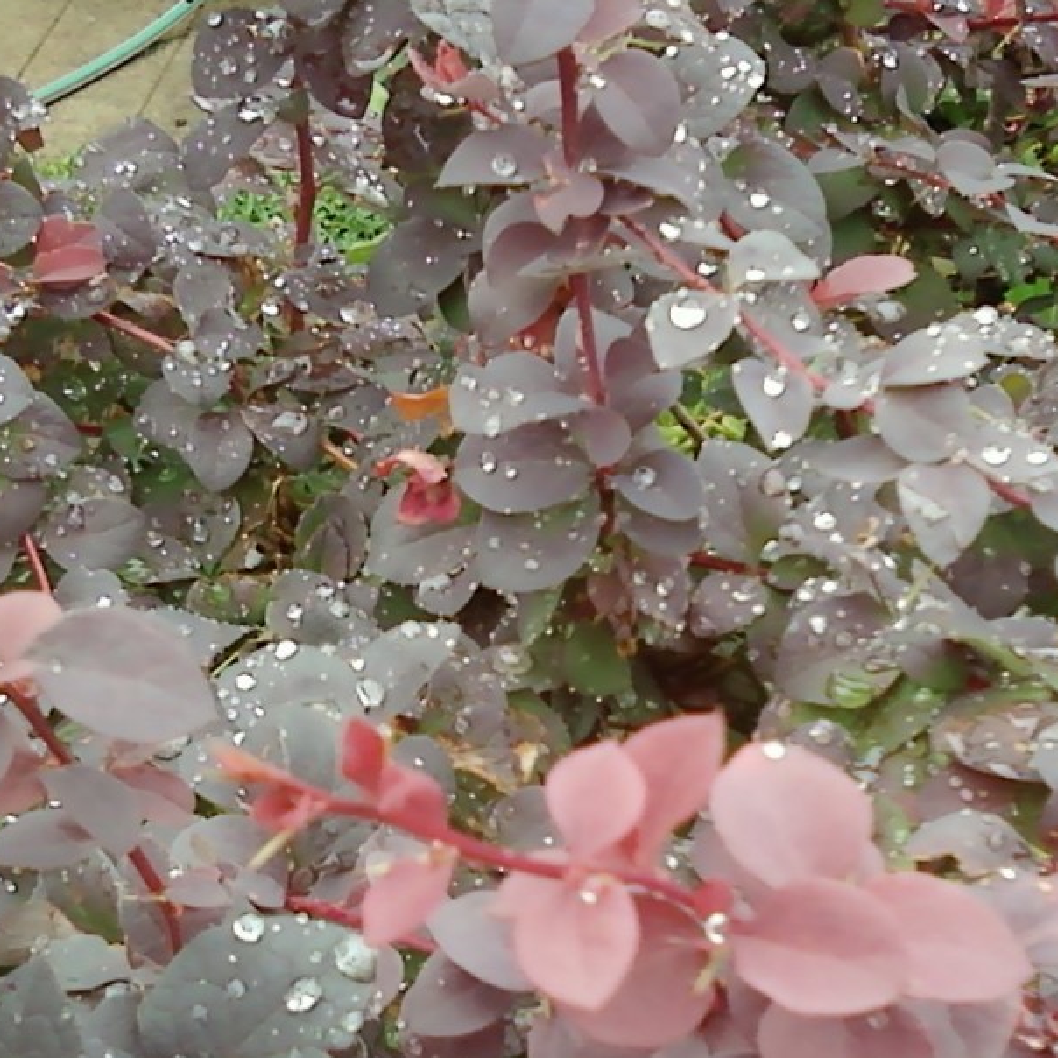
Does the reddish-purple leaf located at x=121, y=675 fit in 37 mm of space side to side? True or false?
True.
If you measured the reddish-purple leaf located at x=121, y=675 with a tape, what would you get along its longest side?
Approx. 30 mm.
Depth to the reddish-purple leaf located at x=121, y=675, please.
Approx. 308 mm.
